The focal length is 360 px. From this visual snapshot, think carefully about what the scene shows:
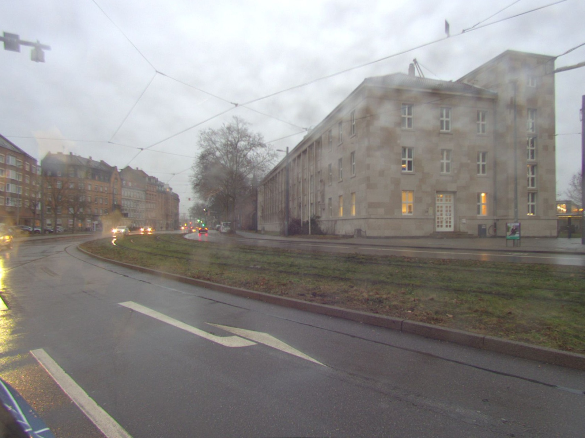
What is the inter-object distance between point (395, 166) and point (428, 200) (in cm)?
396

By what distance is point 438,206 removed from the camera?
30636 mm

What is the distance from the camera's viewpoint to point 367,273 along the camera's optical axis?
1057cm

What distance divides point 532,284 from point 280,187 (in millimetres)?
59447

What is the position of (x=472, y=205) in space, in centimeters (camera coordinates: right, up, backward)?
(1551, 110, -3094)

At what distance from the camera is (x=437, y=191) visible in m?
30.2

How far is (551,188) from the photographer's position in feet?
102

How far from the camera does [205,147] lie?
52.0 meters

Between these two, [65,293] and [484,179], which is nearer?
[65,293]

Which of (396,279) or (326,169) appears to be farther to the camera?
(326,169)

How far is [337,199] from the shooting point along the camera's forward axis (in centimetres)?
3588

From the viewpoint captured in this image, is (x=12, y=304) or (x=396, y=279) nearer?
(x=12, y=304)

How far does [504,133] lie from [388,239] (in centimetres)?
1359

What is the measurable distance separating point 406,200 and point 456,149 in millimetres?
6420

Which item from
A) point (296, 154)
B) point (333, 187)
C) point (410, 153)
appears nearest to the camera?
point (410, 153)

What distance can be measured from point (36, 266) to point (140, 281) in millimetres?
6749

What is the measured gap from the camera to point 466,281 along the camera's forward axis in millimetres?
8393

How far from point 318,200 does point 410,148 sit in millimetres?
15568

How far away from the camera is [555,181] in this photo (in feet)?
102

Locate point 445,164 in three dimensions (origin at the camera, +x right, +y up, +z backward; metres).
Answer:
(13.08, 4.52, -30.69)

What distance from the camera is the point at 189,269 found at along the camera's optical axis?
1144cm

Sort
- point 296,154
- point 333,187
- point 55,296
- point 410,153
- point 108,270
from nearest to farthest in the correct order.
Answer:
point 55,296
point 108,270
point 410,153
point 333,187
point 296,154

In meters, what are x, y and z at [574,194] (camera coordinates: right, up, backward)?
(54.98, 4.59, -69.64)
